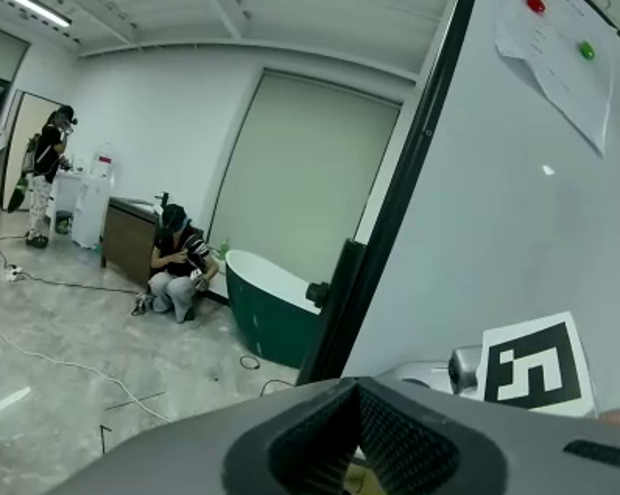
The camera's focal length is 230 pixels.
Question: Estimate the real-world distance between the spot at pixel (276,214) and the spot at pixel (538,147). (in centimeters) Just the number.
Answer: 242.2

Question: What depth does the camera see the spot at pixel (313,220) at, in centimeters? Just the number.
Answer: 243.4

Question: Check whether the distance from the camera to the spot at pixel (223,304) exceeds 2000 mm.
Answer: yep

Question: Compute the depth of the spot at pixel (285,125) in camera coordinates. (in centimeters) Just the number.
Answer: 240.5

